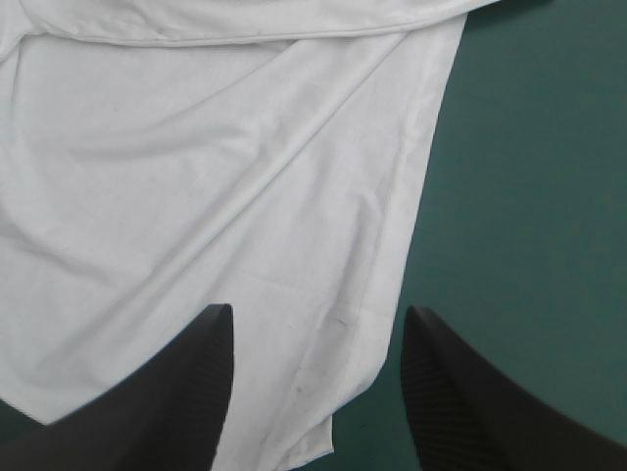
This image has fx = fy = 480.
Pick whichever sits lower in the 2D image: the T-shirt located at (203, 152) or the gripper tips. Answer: The gripper tips
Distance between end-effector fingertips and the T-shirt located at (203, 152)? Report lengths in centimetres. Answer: Around 24.5cm
